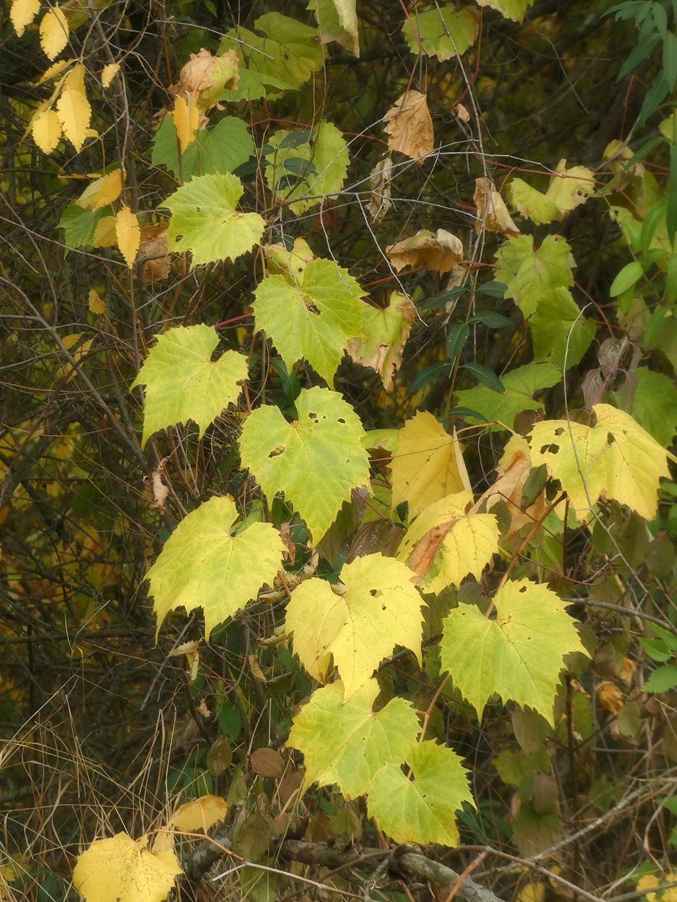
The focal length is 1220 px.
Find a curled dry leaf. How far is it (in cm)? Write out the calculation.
Pixel: (427, 252)
Edge pixels: (387, 254), (462, 248)
Span in the image = sqrt((462 - 387)**2 + (254 - 248)**2) = 75 px
Actual span ~ 6.5 cm
Distance from the camera = focal length * actual span / span in the image = 1220 * 6.5 / 75 = 105.7 cm
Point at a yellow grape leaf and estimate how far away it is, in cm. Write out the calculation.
Pixel: (354, 619)
Edge pixels: (297, 653), (412, 586)
Span in the image = sqrt((412 - 297)**2 + (653 - 586)**2) = 133 px
Actual span ~ 9.1 cm
Distance from the camera = focal length * actual span / span in the image = 1220 * 9.1 / 133 = 83.5 cm
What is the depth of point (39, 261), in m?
1.250
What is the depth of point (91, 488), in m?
1.341
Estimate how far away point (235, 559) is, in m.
0.855
